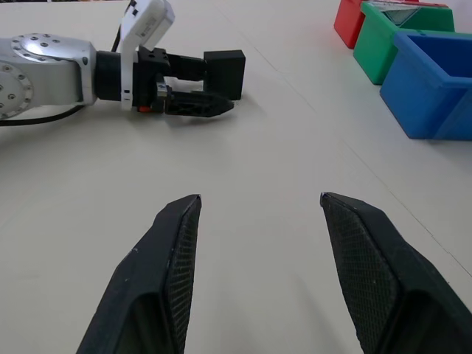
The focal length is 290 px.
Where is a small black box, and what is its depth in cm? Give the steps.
Position in the image: (225, 64)
Edge pixels: (206, 75), (243, 75)
Apparent span = 243 − 206 = 37 px
True span ≈ 4.2 cm
Depth = focal length × true span / apparent span = 290 × 4.2 / 37 = 32.9 cm
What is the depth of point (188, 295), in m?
0.07
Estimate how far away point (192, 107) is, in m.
0.30
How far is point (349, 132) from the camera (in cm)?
34.0
